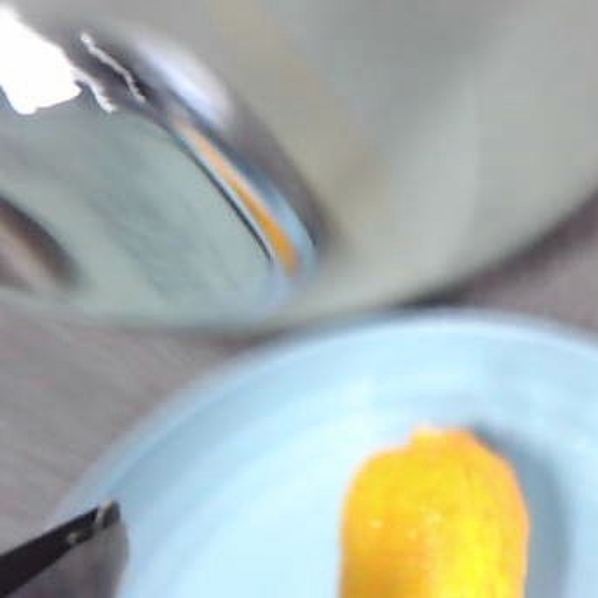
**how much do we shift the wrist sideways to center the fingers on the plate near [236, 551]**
4.3 centimeters left

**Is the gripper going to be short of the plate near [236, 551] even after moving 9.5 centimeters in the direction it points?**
no

